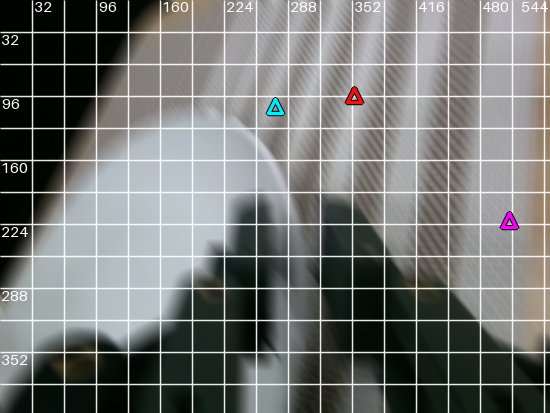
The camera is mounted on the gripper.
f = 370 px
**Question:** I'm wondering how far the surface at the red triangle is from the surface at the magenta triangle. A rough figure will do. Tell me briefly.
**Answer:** Roughly 7 cm in a straight line.

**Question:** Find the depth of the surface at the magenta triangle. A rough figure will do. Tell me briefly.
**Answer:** The depth is 9 cm.

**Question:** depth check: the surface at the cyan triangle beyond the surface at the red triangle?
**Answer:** yes

